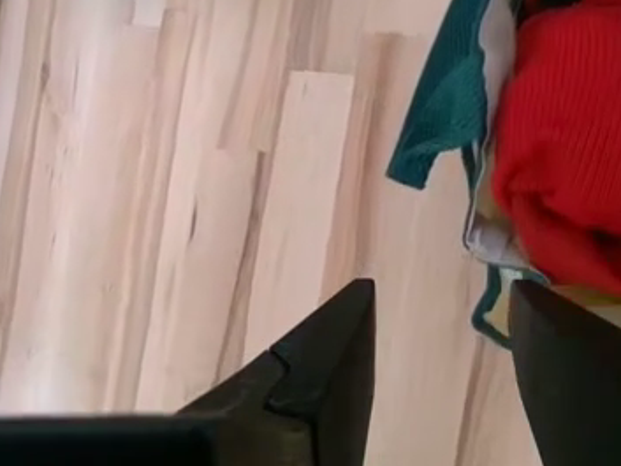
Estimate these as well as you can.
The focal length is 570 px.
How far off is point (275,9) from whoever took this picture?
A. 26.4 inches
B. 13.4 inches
B.
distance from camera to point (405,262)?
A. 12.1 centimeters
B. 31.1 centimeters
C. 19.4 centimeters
B.
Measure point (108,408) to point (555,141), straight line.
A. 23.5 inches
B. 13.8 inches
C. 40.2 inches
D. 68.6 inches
B.
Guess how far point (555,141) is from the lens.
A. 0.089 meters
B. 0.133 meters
B.
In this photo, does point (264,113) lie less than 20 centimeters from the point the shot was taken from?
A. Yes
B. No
B.
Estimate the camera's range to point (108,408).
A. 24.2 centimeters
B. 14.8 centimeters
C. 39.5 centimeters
C.
